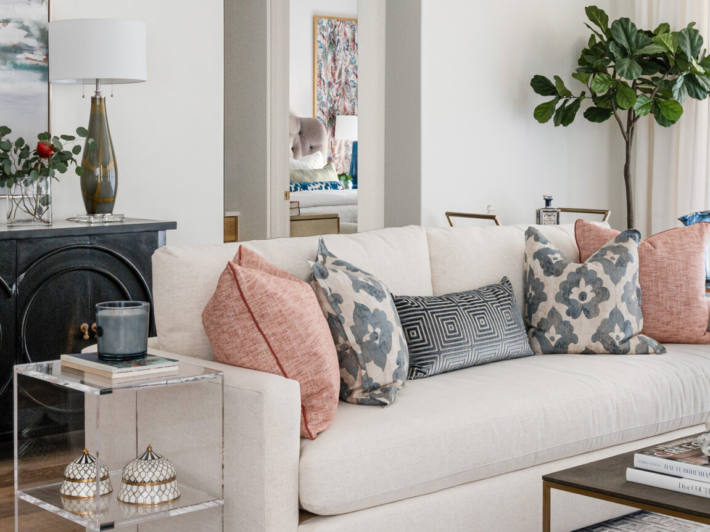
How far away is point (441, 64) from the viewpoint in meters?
6.42

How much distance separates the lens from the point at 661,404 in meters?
3.76

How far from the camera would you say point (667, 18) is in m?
6.89

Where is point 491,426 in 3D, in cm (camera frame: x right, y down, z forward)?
(37, 43, 326)

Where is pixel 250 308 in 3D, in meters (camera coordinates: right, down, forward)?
(-0.26, 0.11, 3.08)

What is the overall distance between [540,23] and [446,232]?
3165 mm

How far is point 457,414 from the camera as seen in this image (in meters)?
3.23

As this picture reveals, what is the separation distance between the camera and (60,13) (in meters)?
5.01

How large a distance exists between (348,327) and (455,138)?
3.36m

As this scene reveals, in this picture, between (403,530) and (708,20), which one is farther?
(708,20)

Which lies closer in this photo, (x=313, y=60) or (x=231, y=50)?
(x=231, y=50)

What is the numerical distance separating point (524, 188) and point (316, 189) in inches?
87.4

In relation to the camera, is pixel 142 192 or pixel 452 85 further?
pixel 452 85

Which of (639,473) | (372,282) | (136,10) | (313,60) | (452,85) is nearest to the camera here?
(639,473)

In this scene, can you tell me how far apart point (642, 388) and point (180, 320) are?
1.43m

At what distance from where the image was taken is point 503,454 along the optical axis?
329cm

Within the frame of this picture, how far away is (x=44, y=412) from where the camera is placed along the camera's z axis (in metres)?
3.22

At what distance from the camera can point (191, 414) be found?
3094 millimetres

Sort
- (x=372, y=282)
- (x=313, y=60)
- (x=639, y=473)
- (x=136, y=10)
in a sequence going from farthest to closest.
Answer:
(x=313, y=60)
(x=136, y=10)
(x=372, y=282)
(x=639, y=473)

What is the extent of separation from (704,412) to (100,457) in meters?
1.94

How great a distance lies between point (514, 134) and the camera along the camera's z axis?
681 cm

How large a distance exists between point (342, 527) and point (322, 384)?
0.35 meters

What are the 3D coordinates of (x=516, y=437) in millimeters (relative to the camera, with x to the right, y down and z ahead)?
(443, 469, 3319)
